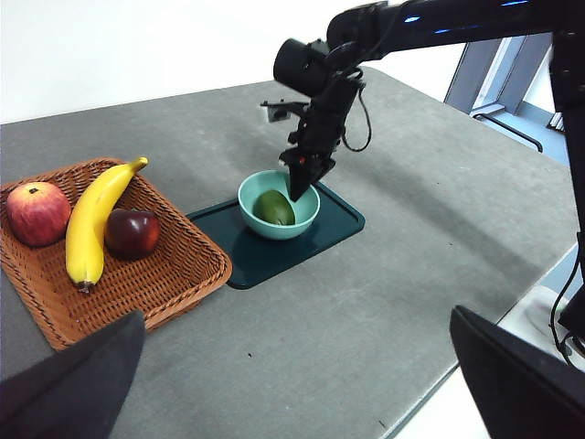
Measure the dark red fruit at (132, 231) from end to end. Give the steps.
Physical size ≈ 6.3 cm
Opposite edges: (129, 259), (135, 211)
Apparent size = sqrt((135 - 129)^2 + (259 - 211)^2) = 48 px
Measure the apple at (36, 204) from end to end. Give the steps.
Physical size ≈ 7.9 cm
Opposite edges: (31, 182), (47, 245)
Apparent size = sqrt((47 - 31)^2 + (245 - 182)^2) = 65 px
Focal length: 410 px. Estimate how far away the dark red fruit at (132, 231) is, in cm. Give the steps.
Distance from the camera = focal length * physical size / apparent size = 410 * 6.3 / 48 = 53.8 cm
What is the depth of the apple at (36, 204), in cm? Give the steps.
Distance from the camera = focal length * physical size / apparent size = 410 * 7.9 / 65 = 49.8 cm
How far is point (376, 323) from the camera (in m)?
0.54
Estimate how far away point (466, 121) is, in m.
1.11
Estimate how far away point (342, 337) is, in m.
0.51
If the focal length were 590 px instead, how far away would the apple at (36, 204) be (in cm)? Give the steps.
Distance from the camera = focal length * physical size / apparent size = 590 * 7.9 / 65 = 71.7 cm
